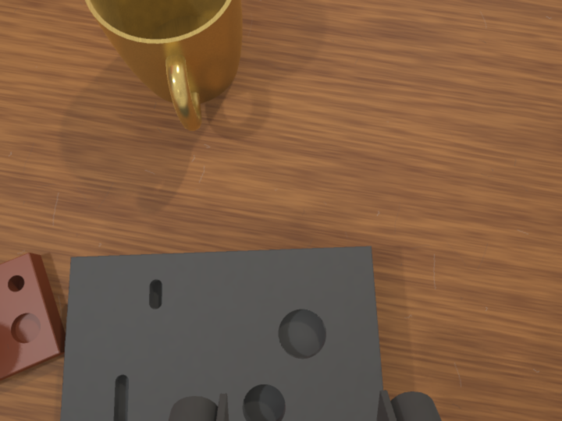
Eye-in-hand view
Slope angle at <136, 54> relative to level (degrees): 89
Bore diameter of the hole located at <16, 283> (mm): 9
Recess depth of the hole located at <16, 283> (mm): 11
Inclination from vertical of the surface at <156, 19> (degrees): 10
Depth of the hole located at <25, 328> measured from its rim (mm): 5
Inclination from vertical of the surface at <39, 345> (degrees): 90
